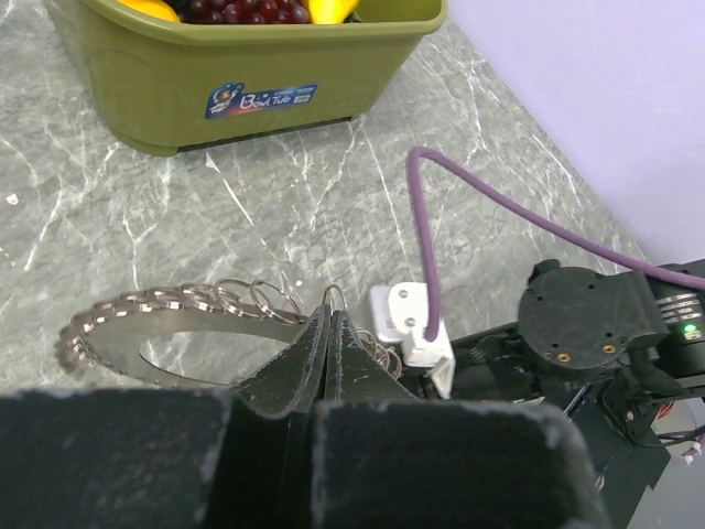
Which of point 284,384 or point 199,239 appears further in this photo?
point 199,239

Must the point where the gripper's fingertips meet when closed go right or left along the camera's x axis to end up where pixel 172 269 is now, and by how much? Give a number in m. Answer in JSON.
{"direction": "left", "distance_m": 0.157}

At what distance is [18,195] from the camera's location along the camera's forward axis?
1.204 ft

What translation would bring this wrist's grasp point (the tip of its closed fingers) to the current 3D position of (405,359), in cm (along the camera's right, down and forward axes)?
(3.7, 3.5, 9.7)

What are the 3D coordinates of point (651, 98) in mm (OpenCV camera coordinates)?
(482, -270, 684)

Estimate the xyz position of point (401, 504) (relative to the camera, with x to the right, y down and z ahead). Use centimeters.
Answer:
(0.3, 1.6, 3.0)

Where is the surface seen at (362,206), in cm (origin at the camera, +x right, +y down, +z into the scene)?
(1.4, -7.3, 52.1)

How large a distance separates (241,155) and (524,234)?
0.407 metres

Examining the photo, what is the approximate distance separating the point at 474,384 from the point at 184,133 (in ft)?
1.124

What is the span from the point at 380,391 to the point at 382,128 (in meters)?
0.564

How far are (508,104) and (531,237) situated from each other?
29.0 cm

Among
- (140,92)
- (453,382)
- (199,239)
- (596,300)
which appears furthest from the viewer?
(199,239)

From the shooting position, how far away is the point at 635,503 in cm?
48.0

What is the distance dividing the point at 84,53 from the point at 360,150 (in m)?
0.315

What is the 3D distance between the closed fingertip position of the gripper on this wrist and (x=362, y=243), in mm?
350

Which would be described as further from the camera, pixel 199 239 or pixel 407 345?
pixel 199 239

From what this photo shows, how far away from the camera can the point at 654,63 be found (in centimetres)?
66.4

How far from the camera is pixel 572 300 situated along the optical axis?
232mm

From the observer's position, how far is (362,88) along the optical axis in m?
0.508

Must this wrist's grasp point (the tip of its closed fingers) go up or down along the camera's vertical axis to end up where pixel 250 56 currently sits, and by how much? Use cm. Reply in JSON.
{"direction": "up", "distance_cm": 19.4}

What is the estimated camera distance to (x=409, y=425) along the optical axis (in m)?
0.033

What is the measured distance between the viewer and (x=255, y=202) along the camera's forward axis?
0.461 m

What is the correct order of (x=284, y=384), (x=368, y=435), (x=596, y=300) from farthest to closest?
(x=596, y=300) → (x=284, y=384) → (x=368, y=435)

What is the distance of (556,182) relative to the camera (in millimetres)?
719

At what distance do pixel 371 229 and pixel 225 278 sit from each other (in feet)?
0.603

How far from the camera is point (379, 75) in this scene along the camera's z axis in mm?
501

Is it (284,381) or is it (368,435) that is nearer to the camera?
(368,435)
